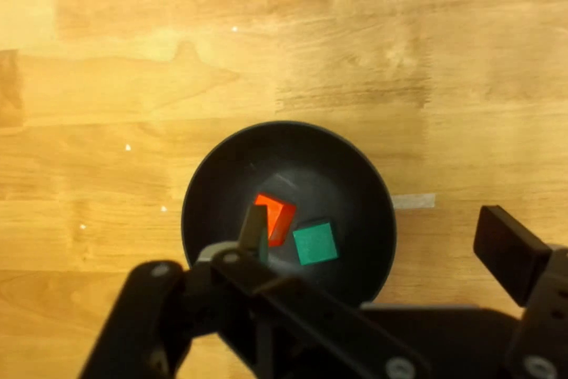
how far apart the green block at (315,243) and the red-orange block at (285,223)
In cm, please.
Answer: About 3 cm
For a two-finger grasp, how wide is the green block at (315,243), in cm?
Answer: About 3 cm
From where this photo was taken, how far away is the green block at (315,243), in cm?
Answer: About 34 cm
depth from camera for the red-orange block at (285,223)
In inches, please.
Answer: About 14 in
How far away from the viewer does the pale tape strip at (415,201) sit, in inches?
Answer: About 14 in
